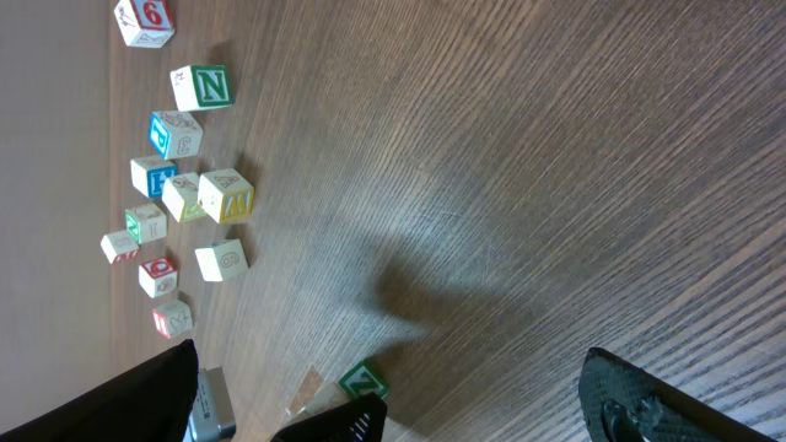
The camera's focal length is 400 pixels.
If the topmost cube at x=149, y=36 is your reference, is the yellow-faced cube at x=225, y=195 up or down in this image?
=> down
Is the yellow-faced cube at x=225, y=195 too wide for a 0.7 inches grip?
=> Yes.
